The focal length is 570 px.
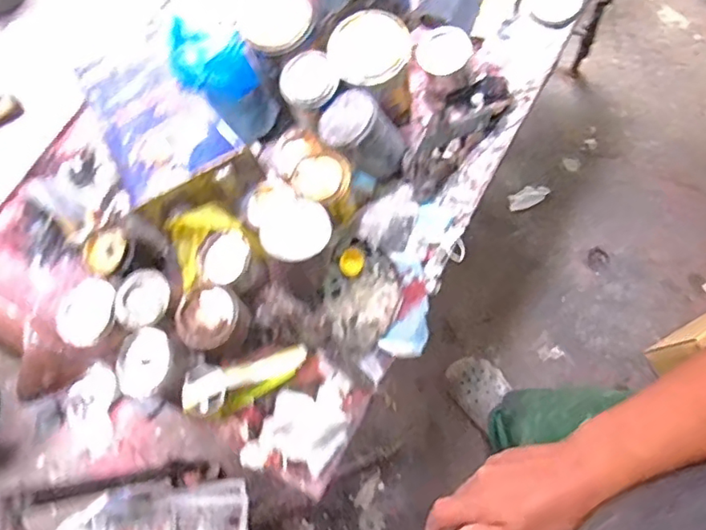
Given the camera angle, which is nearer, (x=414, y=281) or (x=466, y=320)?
(x=414, y=281)

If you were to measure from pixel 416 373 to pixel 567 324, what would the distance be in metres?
0.404

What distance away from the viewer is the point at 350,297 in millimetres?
773

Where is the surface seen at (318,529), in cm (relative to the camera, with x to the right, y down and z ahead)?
(-7.4, 61.2, 138.6)

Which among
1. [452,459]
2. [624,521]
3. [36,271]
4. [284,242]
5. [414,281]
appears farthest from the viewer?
[452,459]

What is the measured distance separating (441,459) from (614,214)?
790 millimetres

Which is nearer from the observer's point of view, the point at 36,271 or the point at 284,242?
the point at 284,242

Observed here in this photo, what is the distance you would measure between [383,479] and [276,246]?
3.013ft

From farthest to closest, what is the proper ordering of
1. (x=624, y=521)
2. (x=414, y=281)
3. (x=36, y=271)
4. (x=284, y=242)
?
(x=36, y=271) → (x=414, y=281) → (x=284, y=242) → (x=624, y=521)

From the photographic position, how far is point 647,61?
62.00 inches

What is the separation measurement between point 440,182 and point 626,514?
0.507 m

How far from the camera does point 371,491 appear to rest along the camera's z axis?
1390 millimetres

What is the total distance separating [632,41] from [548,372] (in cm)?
101.7

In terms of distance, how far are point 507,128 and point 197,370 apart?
21.73 inches

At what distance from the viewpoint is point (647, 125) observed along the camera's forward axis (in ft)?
5.087

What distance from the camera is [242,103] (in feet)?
2.667

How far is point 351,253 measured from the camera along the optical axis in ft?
2.549

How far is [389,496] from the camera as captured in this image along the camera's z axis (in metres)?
1.380

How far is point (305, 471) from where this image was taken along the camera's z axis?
2.428 feet

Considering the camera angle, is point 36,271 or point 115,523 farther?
point 115,523

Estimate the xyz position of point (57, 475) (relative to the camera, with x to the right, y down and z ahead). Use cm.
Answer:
(-70.0, 50.0, 148.3)

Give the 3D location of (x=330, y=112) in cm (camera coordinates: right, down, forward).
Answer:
(-2.6, -19.6, 72.9)

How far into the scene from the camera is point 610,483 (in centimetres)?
42.6
